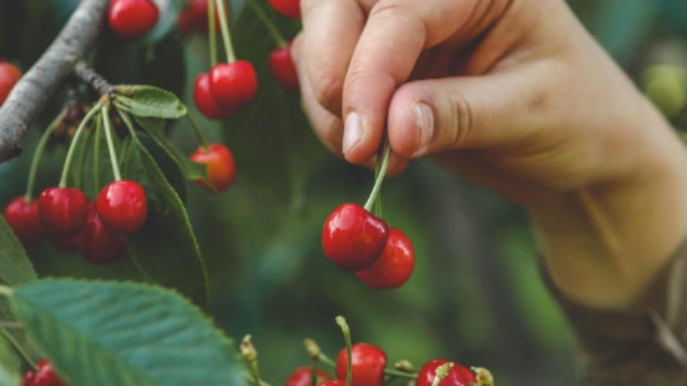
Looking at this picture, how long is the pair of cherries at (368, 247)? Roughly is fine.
35 millimetres

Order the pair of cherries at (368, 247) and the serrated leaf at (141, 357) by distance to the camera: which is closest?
the serrated leaf

